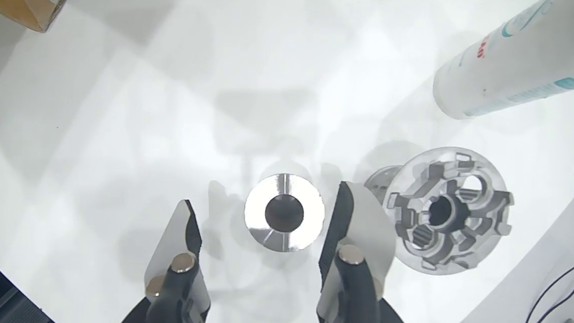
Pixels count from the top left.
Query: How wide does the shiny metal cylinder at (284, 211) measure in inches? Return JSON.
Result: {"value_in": 1.6}
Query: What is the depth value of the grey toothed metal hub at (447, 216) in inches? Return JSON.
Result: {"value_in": 4.5}
